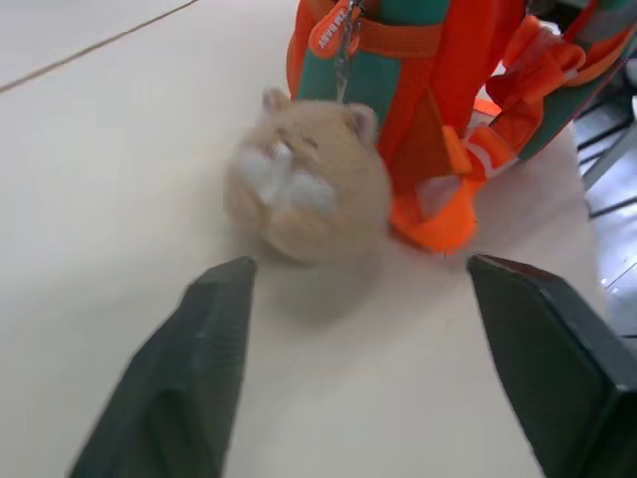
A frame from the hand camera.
Input: What depth would a depth sensor at the camera report for pixel (528, 315) in millimetres?
Output: 74
Input: Pixel (146, 374) or pixel (370, 157): which one is farther away from the camera?
Output: pixel (370, 157)
Input: What depth would a depth sensor at the camera report for pixel (405, 218) in millimetres?
Output: 211
Input: What distance separates pixel (311, 154) from the camera in millimetres?
Output: 147
Input: i need the depth for pixel (363, 206)
(in millimetres)
Output: 156
Input: So how far is pixel (405, 218) from pixel (363, 206) in millimetres?
Output: 61
